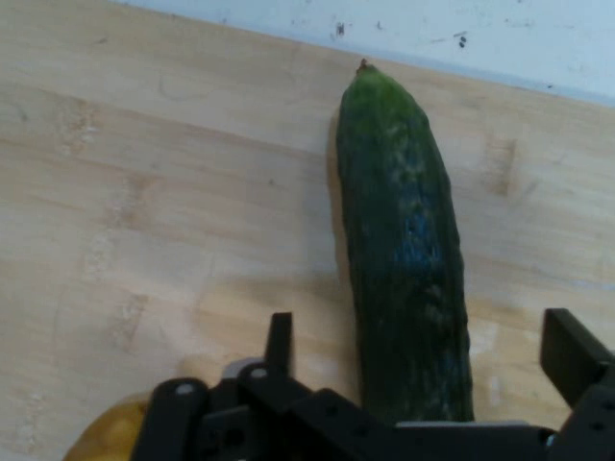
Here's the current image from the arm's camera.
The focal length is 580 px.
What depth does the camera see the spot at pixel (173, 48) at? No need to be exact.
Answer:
Close to 26 cm.
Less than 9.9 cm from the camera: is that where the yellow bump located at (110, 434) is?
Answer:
No.
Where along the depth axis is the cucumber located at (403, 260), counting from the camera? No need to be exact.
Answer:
The depth is 19 cm.
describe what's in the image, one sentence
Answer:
A dark green cucumber lies on a light wooden surface, with a rounded yellow object partly hidden behind the black gripper at the bottom left.
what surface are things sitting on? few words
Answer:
light wood-grain surface
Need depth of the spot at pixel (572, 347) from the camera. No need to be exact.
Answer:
I'd say 15 cm.
